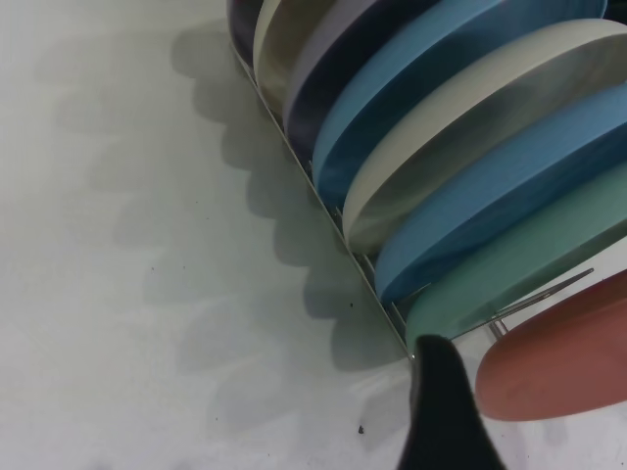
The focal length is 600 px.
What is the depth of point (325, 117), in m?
0.315
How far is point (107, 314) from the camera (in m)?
0.302
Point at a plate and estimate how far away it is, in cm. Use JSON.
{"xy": [571, 146], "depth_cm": 23.3}
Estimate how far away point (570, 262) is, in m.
0.247
